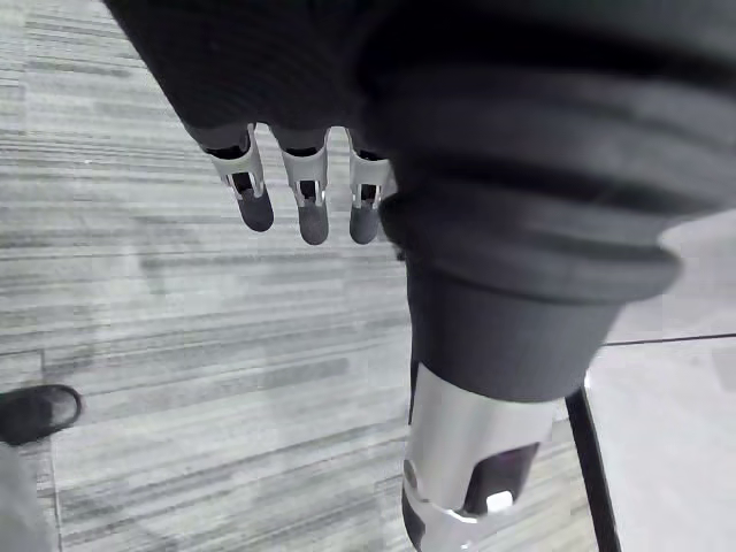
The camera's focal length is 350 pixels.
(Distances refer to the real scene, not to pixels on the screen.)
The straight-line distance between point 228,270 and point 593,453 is 154 cm.
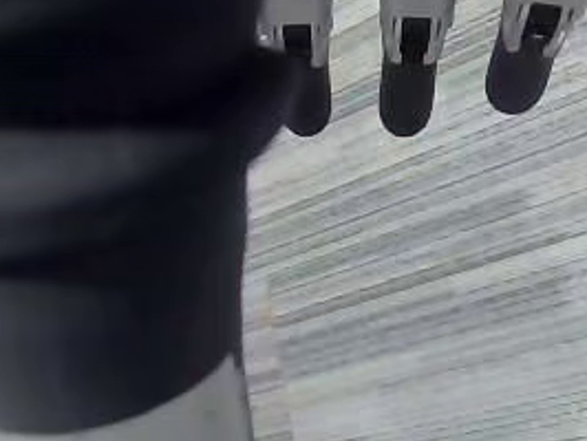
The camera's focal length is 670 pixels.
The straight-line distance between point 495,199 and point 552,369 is 19 cm.
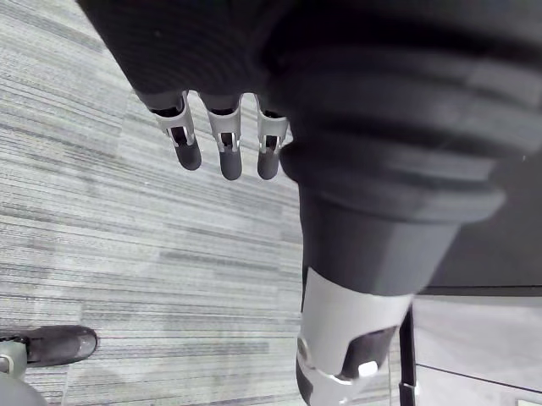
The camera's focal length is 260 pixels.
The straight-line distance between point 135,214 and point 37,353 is 30 cm.
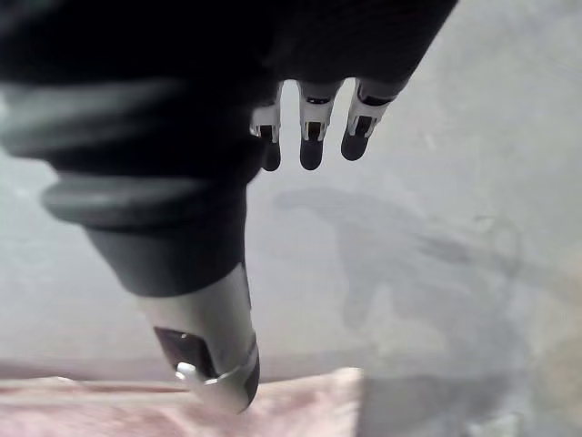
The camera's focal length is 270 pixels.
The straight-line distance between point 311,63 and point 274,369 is 19 cm.
